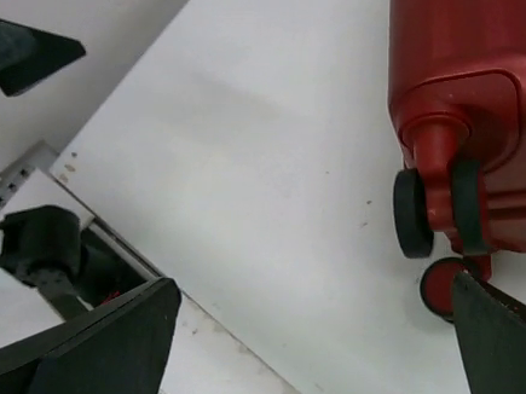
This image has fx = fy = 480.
Which direction must the wheel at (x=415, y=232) be moved, horizontally, to be centred in the photograph?
=> Left
width of the wheel more than 4 cm?
=> Nope
